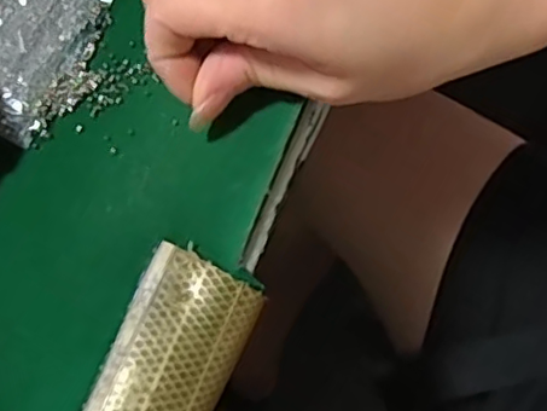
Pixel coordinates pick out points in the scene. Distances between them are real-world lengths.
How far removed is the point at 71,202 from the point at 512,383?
26.8 centimetres

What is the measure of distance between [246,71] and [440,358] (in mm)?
283

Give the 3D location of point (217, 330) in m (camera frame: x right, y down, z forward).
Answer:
(-0.019, 0.042, 0.246)

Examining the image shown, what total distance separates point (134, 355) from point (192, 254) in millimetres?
39

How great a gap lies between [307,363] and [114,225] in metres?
0.63

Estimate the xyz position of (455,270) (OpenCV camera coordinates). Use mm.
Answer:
(111, 39, 449)

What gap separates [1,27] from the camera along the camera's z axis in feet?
0.89

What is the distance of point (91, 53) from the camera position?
276mm

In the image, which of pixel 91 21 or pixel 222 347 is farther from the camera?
pixel 91 21

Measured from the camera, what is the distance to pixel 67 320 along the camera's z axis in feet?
0.81

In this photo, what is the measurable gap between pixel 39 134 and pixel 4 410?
99mm

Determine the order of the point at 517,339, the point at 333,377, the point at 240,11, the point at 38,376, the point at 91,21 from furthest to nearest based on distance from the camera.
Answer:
the point at 333,377, the point at 517,339, the point at 91,21, the point at 38,376, the point at 240,11

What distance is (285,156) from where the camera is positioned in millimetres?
262

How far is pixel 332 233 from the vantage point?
0.50m

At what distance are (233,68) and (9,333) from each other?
0.12 m

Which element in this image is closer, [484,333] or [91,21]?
[91,21]

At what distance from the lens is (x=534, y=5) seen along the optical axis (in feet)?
0.78

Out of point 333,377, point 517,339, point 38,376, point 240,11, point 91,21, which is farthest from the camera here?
point 333,377

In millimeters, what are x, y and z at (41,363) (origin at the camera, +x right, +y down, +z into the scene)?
(-79, 54, 243)

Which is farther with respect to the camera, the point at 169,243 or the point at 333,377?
the point at 333,377

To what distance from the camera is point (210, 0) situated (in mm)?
222

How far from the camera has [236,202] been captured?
0.839 ft

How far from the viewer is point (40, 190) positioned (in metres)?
0.26
